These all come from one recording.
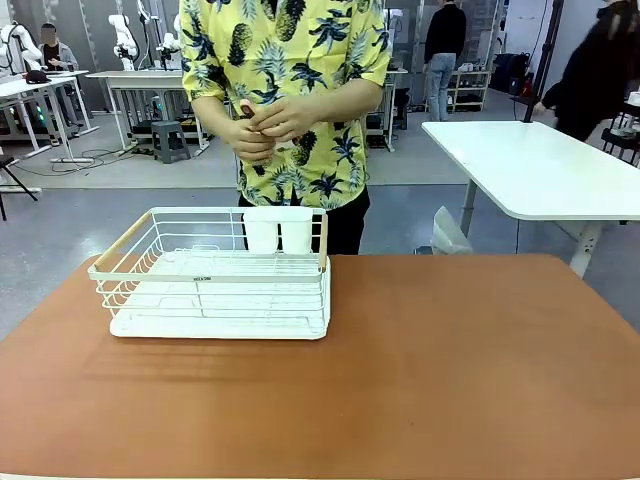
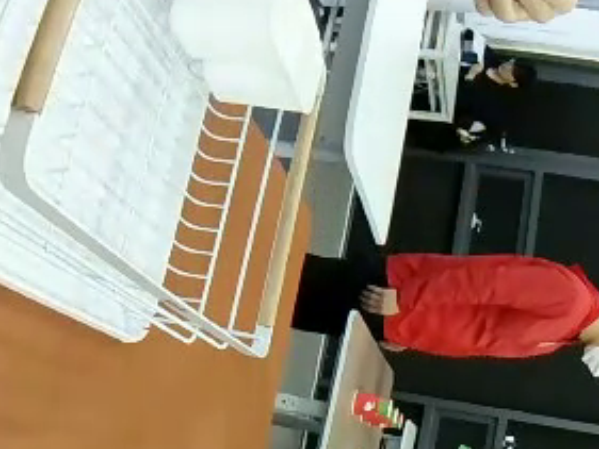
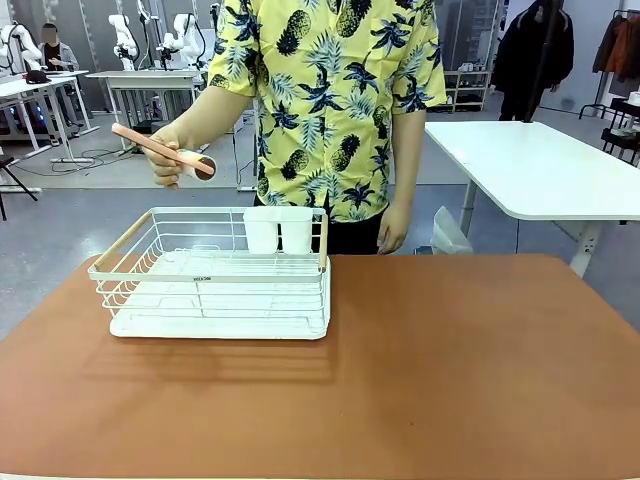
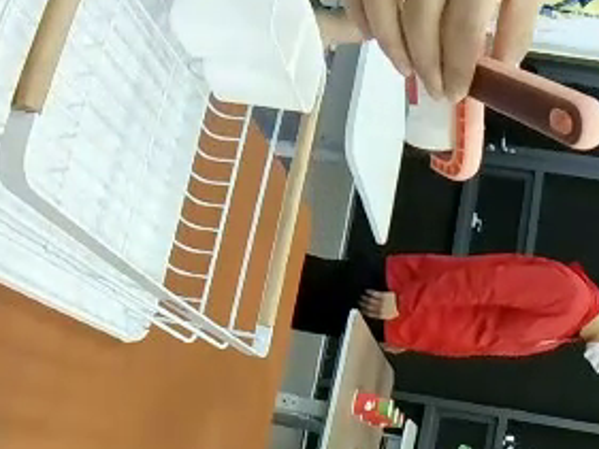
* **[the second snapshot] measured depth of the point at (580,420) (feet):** 15.2
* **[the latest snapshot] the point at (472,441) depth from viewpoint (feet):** 15.6
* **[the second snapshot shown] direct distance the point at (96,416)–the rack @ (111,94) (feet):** 0.9
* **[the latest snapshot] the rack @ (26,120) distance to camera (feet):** 1.0
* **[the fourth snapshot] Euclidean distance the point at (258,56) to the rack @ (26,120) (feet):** 1.1
